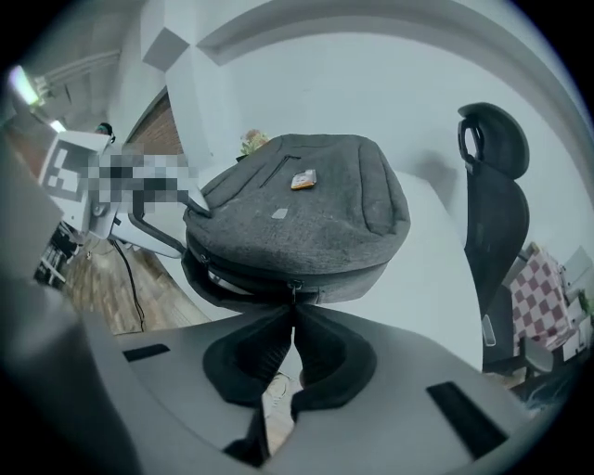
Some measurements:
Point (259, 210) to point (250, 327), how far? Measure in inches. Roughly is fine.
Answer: Roughly 6 inches.
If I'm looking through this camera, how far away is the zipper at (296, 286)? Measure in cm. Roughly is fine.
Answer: 11 centimeters from the camera.
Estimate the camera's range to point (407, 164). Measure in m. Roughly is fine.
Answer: Estimated at 0.51 meters.
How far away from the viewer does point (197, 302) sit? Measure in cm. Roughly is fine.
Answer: 14 centimeters from the camera.
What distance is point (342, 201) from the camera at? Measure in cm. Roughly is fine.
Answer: That's 17 centimeters.
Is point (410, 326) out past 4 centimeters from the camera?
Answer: yes
